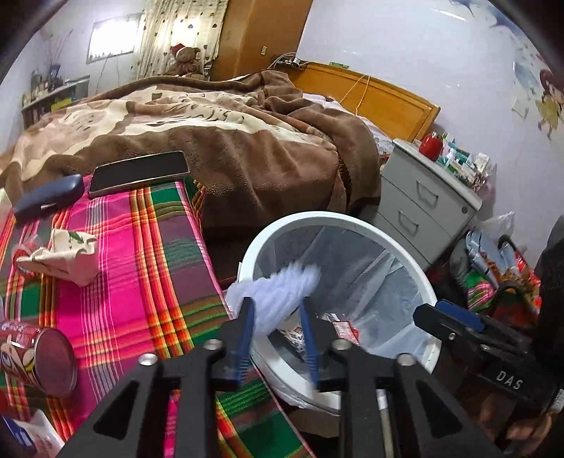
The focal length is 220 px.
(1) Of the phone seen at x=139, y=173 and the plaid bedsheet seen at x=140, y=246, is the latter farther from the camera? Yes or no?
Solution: no
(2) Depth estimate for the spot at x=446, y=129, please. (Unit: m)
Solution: I'd estimate 0.746 metres.
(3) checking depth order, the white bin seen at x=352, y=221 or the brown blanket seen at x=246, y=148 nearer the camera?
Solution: It looks like the white bin is nearer.
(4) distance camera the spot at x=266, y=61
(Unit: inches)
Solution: 53.5 inches, roughly.
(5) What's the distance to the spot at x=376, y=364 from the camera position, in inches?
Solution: Roughly 2.7 inches.
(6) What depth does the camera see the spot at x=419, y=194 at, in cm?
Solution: I'd say 64.1 centimetres.
